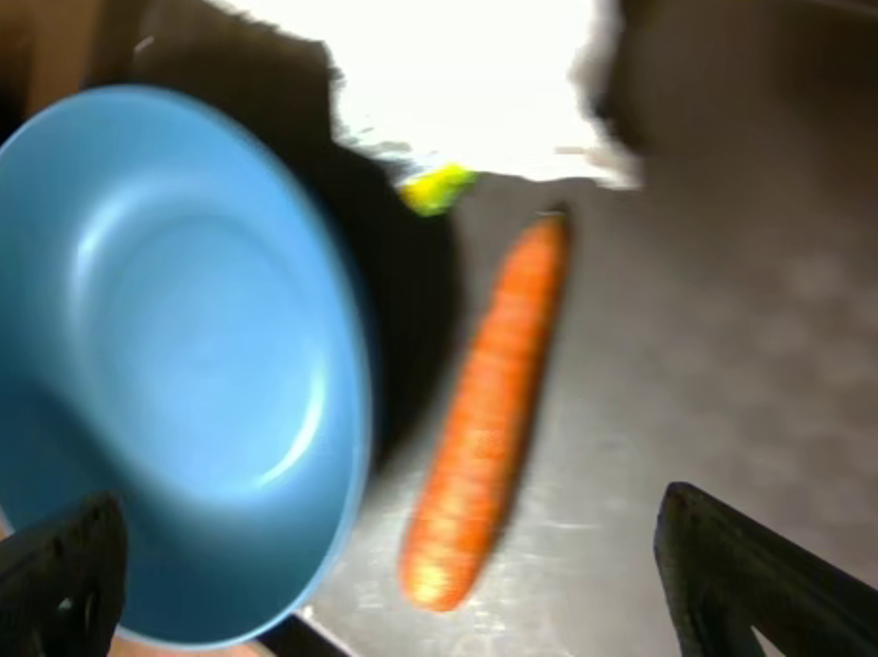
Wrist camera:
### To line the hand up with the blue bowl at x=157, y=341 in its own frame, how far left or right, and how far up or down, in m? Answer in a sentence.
The gripper should go 0.10 metres to the left and 0.05 metres down.

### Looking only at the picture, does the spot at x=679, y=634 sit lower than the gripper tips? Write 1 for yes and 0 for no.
1.

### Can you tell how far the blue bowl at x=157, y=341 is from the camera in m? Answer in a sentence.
Its depth is about 0.27 metres.

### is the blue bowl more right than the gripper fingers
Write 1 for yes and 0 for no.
0

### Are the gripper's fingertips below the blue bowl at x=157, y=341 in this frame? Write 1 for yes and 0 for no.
1.

